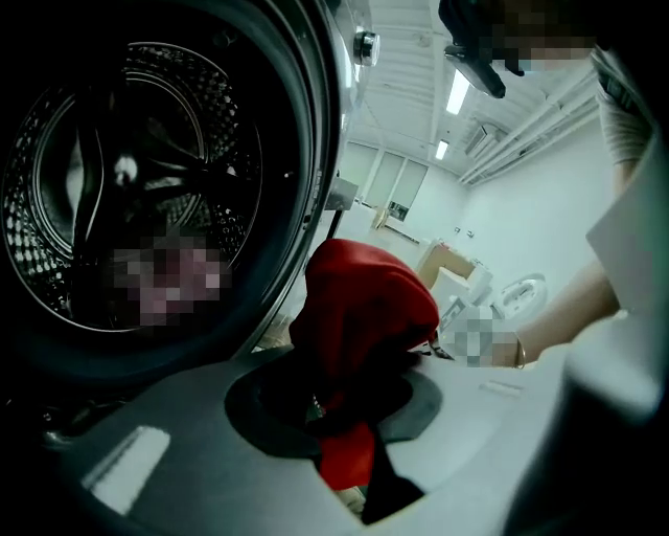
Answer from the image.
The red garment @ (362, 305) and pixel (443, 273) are 213.8 cm apart.
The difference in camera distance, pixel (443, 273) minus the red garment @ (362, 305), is 163.0 cm.
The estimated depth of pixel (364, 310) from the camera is 8.9 cm.
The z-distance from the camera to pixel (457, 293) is 160.4 cm.
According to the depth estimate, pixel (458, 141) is 231.3 cm from the camera.
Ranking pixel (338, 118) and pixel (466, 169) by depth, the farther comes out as pixel (466, 169).
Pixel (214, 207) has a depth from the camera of 41.8 cm.
